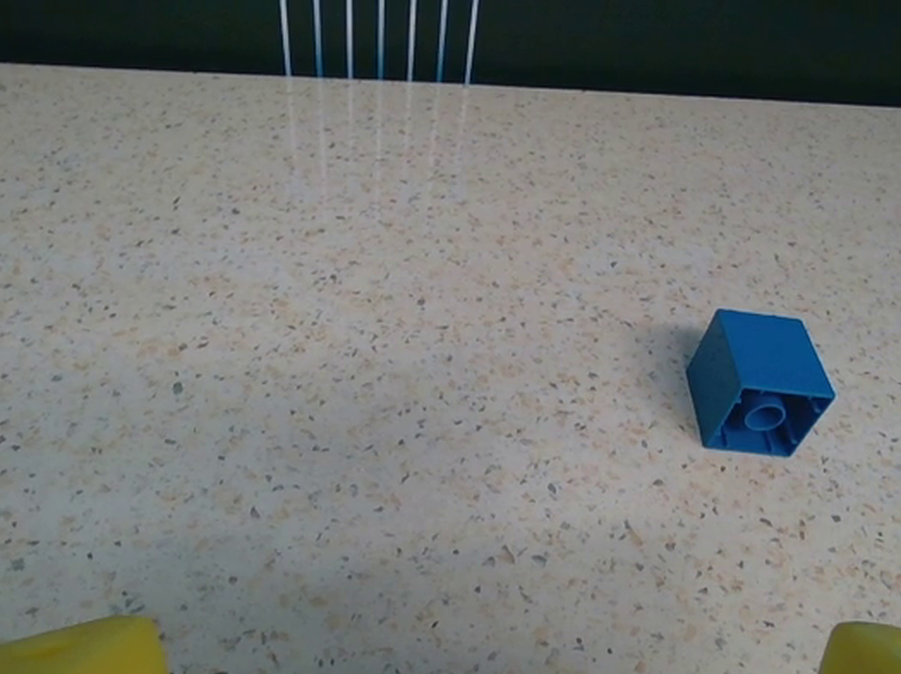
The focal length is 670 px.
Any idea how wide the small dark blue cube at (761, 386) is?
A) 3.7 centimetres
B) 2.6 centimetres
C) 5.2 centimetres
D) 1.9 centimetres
C

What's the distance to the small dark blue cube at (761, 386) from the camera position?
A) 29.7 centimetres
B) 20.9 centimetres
B

